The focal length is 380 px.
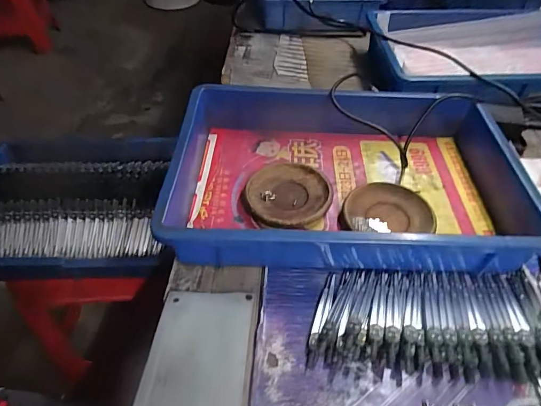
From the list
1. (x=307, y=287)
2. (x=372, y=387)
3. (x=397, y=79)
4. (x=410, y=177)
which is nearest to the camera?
(x=372, y=387)

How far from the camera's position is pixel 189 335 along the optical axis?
1.262 ft

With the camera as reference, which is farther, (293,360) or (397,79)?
(397,79)

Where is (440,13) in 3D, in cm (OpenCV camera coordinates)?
(34.7, -38.6, 75.8)

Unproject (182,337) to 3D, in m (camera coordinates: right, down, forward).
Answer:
(-0.087, 0.134, 0.384)

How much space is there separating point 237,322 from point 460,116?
1.476 ft

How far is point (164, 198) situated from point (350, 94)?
32.1 centimetres

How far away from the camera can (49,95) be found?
183.8cm

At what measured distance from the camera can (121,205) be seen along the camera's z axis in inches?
24.46

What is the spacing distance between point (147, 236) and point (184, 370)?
0.966ft

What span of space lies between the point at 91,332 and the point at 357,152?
864 mm

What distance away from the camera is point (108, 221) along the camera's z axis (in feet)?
2.026

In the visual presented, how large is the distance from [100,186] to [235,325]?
43.0 cm

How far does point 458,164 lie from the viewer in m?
0.568

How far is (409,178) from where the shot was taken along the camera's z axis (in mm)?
544

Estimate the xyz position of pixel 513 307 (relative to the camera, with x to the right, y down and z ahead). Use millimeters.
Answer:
(260, 111, 395)

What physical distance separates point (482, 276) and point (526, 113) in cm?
30.3

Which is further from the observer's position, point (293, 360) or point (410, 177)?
point (410, 177)

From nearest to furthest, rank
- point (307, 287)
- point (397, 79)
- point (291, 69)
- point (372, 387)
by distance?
point (372, 387)
point (307, 287)
point (397, 79)
point (291, 69)

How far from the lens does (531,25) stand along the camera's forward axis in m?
0.758

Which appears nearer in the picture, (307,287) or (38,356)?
(307,287)

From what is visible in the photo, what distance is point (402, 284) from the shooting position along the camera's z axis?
1.383ft

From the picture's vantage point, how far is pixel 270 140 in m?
0.586
